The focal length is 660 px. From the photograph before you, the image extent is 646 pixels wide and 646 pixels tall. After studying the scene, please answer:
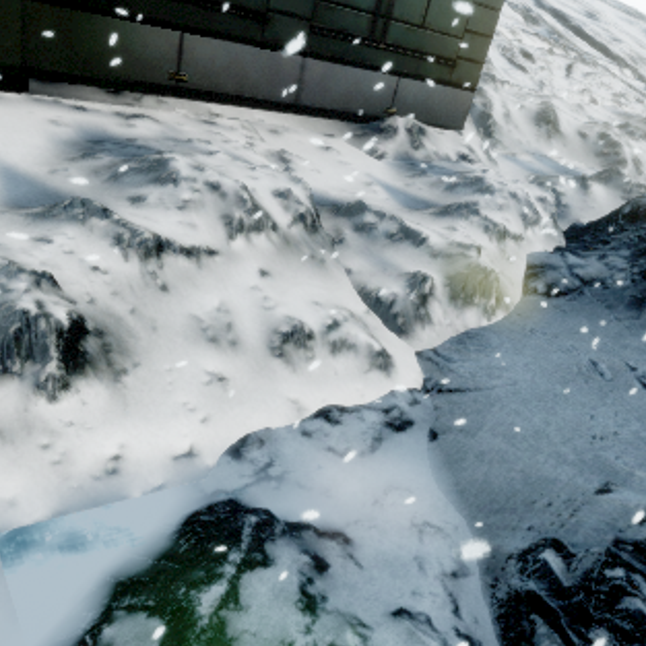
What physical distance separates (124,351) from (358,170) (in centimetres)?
564

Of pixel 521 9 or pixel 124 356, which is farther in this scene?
pixel 521 9

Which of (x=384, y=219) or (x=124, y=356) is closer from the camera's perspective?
(x=124, y=356)

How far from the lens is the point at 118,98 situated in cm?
980

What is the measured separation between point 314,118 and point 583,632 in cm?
917

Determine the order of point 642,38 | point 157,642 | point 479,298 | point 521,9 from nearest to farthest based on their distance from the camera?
1. point 157,642
2. point 479,298
3. point 521,9
4. point 642,38

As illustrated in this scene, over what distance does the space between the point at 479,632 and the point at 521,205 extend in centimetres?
701

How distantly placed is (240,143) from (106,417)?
16.6 feet

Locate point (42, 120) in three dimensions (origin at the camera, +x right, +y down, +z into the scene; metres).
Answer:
(-3.02, -2.21, 8.28)

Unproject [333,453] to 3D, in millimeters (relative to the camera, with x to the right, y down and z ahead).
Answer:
(120, 1122, 5633)

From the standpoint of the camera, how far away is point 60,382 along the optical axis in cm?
508

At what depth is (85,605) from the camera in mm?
4176

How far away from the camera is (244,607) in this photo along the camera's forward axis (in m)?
3.86

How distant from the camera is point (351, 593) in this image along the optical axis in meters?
4.27

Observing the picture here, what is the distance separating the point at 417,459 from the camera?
5.85 m

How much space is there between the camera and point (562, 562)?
453 cm

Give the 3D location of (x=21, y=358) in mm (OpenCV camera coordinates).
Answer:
(-2002, 269, 4969)

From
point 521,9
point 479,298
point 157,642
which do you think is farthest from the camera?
point 521,9

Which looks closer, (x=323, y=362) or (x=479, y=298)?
(x=323, y=362)

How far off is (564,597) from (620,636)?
53 cm

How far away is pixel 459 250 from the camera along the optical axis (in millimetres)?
7971

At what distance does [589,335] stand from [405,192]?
3610 mm

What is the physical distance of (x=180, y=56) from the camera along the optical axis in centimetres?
937
